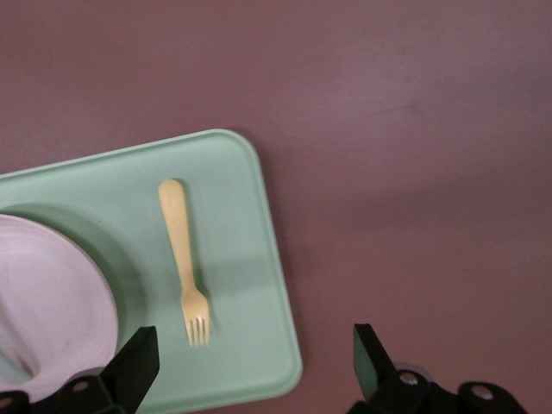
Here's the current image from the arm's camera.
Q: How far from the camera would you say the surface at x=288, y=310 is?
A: 31.6 centimeters
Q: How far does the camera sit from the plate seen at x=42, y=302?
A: 31.6 centimeters
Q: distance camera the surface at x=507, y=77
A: 27.8 centimeters
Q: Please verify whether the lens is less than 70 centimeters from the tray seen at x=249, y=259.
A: yes
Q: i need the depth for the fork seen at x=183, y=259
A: 30.8 centimeters
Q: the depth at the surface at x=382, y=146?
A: 29.0 centimeters
